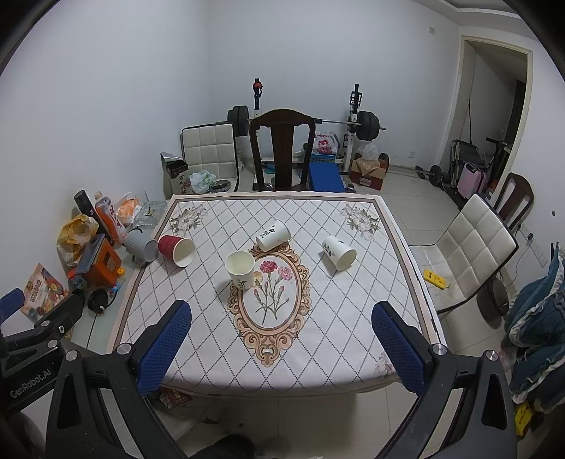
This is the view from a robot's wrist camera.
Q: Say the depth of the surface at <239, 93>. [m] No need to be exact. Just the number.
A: 1.91
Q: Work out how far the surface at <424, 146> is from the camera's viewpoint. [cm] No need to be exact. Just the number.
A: 235
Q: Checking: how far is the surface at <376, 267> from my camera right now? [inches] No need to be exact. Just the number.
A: 24
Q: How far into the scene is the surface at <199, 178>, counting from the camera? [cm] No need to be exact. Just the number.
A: 137
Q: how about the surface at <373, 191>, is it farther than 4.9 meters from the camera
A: No.
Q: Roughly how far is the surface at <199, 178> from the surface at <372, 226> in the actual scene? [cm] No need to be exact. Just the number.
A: 115
